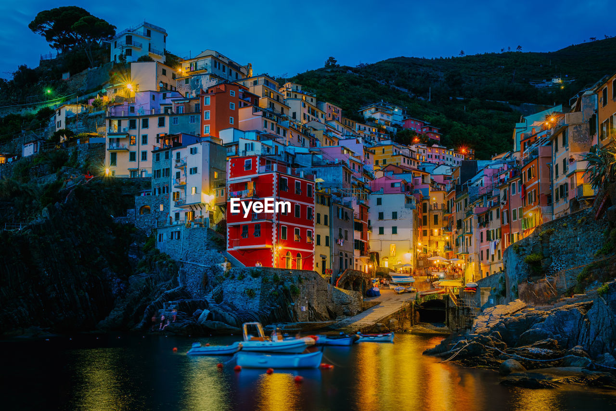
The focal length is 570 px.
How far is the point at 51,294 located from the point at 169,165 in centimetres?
2123

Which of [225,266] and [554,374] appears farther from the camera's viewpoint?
[225,266]

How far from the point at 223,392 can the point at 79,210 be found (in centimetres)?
4692

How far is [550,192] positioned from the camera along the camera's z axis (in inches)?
1909

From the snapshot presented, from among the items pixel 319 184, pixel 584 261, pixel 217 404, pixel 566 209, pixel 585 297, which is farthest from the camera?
pixel 319 184

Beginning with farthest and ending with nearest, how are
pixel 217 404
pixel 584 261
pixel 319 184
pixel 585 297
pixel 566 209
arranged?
pixel 319 184, pixel 566 209, pixel 584 261, pixel 585 297, pixel 217 404

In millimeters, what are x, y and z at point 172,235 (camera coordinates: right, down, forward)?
(-15698, 3501, 65875)

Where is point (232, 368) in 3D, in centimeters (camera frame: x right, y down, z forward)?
(-468, 1005, 3525)

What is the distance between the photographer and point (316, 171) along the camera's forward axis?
7344 cm

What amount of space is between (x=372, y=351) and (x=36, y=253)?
3750 cm

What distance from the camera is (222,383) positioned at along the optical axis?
3052 centimetres

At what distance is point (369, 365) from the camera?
36.5 metres

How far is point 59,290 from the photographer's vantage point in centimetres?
5934

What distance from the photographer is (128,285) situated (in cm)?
6531

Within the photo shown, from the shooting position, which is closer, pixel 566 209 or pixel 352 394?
pixel 352 394

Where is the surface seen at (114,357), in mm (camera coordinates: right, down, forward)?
(-13463, 10596, 39750)

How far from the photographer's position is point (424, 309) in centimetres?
6575

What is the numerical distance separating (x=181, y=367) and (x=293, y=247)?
1030 inches

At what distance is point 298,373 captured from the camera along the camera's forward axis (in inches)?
1314

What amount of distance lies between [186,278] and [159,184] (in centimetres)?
1645

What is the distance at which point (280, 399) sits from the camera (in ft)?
87.6

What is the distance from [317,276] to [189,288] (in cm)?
1346

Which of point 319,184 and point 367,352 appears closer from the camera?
point 367,352
